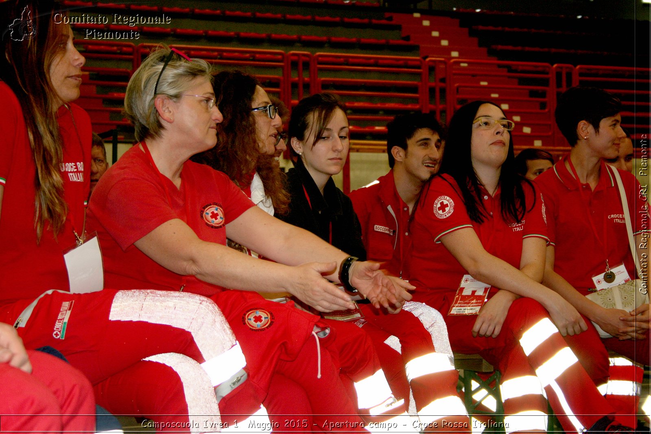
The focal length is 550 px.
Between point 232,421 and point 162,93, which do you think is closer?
point 232,421

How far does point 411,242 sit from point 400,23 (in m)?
7.75

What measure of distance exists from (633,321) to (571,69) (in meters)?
6.38

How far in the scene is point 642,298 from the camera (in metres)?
2.66

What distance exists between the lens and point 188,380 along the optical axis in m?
1.38

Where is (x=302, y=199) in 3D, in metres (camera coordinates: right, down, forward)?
(-0.12, -0.09, 2.80)

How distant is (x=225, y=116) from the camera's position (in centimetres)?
267

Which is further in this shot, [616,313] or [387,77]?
[387,77]

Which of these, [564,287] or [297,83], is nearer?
[564,287]

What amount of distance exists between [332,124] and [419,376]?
4.63 ft

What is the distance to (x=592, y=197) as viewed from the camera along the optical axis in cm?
299

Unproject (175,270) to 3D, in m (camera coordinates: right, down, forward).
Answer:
(-0.45, 0.16, 1.67)

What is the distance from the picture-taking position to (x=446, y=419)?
6.60ft

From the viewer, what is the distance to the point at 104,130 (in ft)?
20.5

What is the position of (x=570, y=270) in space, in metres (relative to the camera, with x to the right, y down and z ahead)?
(1.31, 0.28, 2.93)

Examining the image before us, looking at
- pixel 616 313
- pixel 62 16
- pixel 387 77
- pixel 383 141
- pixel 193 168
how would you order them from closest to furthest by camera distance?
pixel 62 16 → pixel 193 168 → pixel 616 313 → pixel 383 141 → pixel 387 77

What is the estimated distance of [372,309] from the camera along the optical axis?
259cm

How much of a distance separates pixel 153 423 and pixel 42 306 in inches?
16.4

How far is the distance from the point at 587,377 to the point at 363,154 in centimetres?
440

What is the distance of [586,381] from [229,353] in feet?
4.68

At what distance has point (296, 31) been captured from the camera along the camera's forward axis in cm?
866

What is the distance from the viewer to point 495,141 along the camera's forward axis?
2717 millimetres

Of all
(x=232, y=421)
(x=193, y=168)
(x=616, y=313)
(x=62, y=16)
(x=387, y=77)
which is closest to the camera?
(x=232, y=421)
